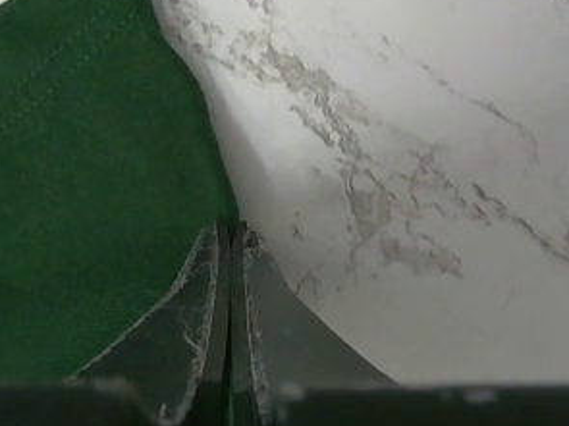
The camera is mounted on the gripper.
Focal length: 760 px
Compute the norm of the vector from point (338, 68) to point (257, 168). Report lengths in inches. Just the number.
1.0
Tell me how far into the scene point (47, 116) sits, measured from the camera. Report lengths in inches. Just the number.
6.8
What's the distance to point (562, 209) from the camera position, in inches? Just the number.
5.2
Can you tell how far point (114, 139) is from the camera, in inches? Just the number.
6.5
